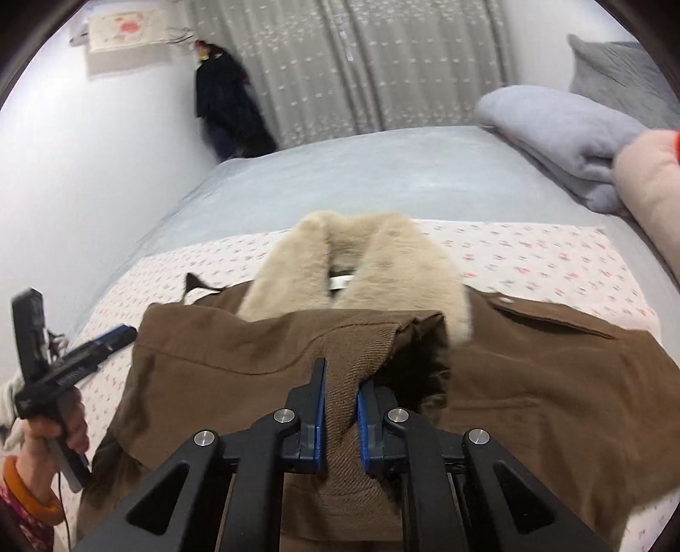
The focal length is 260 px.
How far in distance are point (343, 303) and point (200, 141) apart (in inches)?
88.34

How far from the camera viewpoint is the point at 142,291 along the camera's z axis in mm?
499

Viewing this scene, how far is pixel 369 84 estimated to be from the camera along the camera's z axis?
4.845ft

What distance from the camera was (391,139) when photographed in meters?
0.889

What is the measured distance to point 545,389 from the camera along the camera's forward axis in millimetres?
145

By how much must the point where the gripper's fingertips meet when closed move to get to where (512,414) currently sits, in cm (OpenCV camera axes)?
(12.7, 5.0, 2.1)

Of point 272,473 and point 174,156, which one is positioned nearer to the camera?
point 272,473

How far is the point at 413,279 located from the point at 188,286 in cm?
33.9

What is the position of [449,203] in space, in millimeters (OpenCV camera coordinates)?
(205, -179, 441)

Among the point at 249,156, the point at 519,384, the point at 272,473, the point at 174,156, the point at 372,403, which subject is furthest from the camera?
the point at 249,156

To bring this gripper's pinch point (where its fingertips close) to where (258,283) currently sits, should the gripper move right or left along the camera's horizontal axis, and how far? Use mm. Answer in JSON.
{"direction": "left", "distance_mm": 99}

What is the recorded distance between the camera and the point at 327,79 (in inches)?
58.63

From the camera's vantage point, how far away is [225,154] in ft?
5.880

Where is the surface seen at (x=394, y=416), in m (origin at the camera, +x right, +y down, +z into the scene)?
(0.017, 0.037, 0.076)

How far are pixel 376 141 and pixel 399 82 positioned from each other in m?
1.178

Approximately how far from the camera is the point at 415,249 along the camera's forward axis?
0.842ft

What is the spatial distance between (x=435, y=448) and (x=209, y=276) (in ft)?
1.582

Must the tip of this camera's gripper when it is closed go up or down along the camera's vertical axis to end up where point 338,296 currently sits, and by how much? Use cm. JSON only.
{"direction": "up", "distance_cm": 3.9}

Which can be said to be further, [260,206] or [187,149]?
[187,149]

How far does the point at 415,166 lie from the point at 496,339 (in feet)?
1.870

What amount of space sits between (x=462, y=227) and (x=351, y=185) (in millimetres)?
319

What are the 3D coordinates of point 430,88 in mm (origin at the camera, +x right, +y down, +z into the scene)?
(690, -1599, 1432)

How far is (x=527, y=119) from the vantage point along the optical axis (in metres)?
0.462

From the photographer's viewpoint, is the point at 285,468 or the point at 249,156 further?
the point at 249,156

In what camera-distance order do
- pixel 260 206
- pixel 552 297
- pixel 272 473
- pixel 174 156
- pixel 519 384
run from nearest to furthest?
pixel 272 473, pixel 519 384, pixel 552 297, pixel 260 206, pixel 174 156

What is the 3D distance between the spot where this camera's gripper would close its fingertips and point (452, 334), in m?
0.119

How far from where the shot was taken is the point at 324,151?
0.941 meters
